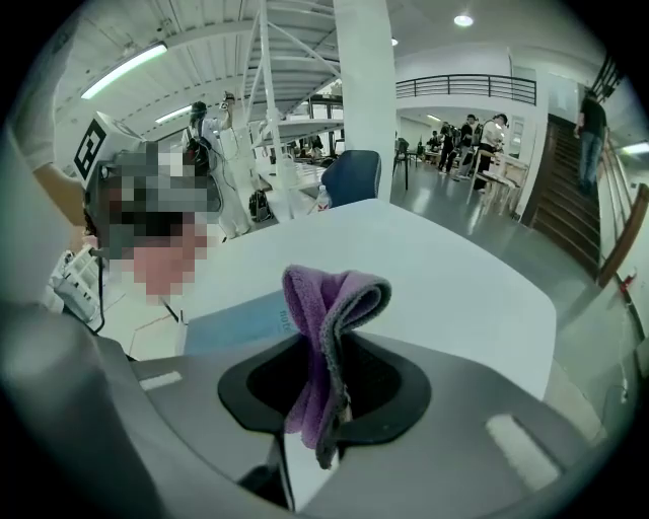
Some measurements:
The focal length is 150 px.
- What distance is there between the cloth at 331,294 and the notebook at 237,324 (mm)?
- 168 mm
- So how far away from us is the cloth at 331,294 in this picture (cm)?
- 10.4 cm
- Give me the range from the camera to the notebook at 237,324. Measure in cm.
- 18.8 cm
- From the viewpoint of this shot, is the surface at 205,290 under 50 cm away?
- yes
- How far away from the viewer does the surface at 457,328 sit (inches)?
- 6.2 in
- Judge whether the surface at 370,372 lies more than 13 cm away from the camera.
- no
